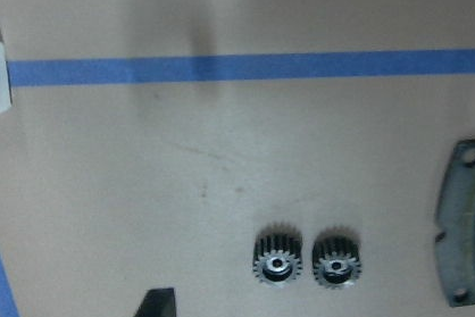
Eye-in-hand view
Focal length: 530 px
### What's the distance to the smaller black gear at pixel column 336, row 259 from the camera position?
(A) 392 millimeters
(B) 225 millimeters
B

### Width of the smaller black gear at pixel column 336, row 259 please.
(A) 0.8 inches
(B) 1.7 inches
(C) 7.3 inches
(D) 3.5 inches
A

